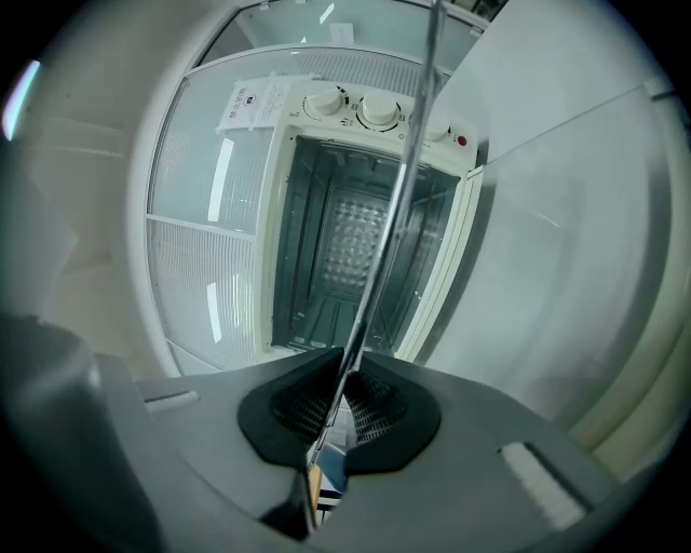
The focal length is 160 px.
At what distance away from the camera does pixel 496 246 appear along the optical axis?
0.138 m

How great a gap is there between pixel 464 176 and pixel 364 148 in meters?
0.127

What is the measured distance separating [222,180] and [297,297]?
0.781 m

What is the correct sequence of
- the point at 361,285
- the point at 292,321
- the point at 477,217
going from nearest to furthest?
1. the point at 477,217
2. the point at 292,321
3. the point at 361,285

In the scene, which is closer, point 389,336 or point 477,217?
point 477,217

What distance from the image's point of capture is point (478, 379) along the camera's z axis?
0.117 metres

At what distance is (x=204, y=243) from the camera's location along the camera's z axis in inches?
28.44

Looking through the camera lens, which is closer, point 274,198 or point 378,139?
point 378,139

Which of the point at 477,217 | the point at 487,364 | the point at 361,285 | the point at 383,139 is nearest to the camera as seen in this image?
the point at 487,364

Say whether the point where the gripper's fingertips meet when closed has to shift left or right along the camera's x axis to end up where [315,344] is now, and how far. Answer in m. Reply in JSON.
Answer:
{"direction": "left", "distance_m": 0.049}

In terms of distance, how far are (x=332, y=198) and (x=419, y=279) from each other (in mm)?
294

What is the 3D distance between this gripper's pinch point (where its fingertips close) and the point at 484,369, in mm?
147

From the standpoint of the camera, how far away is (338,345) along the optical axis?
0.287 meters

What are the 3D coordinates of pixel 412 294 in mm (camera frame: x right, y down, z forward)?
(118, 40, 277)

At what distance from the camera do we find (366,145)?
0.158 meters

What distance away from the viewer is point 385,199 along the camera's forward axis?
1.287 ft

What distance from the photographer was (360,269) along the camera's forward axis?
450mm

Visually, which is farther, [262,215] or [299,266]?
[299,266]

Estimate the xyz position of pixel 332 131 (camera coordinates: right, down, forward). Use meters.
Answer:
(-0.017, -0.159, 0.150)

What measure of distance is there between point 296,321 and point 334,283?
0.175 metres

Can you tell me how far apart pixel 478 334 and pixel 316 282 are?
0.401 metres

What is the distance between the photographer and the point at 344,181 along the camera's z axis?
0.341 m

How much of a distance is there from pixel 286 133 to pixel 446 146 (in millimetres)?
188

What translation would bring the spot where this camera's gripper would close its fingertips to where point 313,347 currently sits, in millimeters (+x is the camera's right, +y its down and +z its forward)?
(-51, 80, 163)

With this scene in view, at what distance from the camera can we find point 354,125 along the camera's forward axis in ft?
0.474

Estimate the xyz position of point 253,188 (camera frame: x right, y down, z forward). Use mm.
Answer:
(-428, -382, 639)

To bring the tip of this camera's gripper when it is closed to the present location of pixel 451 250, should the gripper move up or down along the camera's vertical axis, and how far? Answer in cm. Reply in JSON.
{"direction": "up", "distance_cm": 7.9}
